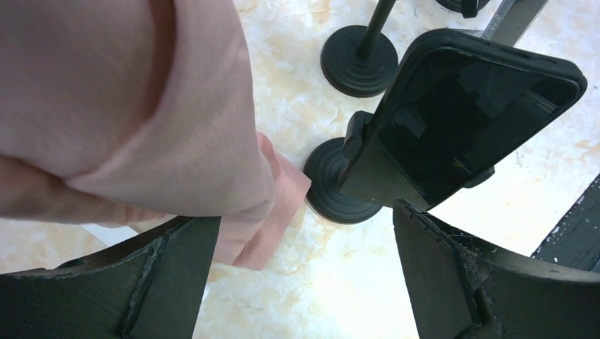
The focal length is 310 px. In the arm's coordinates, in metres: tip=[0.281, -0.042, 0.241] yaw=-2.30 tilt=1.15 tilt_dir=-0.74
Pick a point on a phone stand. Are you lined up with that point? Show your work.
Phone stand: at (359, 56)
Going straight down, the gripper lands at: (300, 238)
Offset right in the picture ≈ 0.079 m
Offset up in the picture ≈ 0.248 m
Picture right, in the arm's axes = (cos(yaw), sin(yaw)) = (cos(-2.30), sin(-2.30)) = (-0.666, -0.746)
Picture up, in the arm's axes = (-sin(yaw), cos(yaw)) = (0.746, -0.666)
Move = offset right × picture right + offset up × picture up = 0.079 × (-0.666, -0.746) + 0.248 × (0.746, -0.666) = (0.132, -0.224) m
Target = tip + move = (0.281, -0.042) + (0.132, -0.224) = (0.413, -0.266) m
Distance to move = √(0.132² + (-0.224)²) = 0.260 m
Lined up (within 0.02 m)? 0.260 ≥ 0.02, so no
